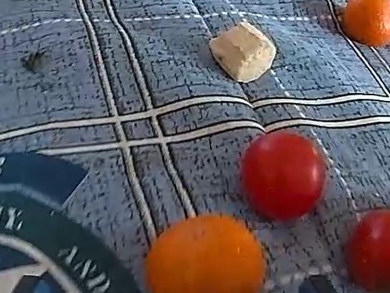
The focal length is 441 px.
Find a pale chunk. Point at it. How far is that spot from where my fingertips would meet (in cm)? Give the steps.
Where the fingertips would meet: pixel (172, 281), depth ≈ 13.1 cm
Pale chunk: pixel (242, 50), depth ≈ 19.8 cm
Forward = object depth − fingertip depth = 19.8 − 13.1 = 6.7 cm
Right of the fingertips ≈ 3.2 cm
Down from the fingertips ≈ -8.9 cm
Distance = √(forward² + right² + down²) = √(6.7² + 3.2² + (-8.9)²) = 11.6 cm
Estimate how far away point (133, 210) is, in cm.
15.9
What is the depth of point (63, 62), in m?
0.200
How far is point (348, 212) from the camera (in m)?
0.171
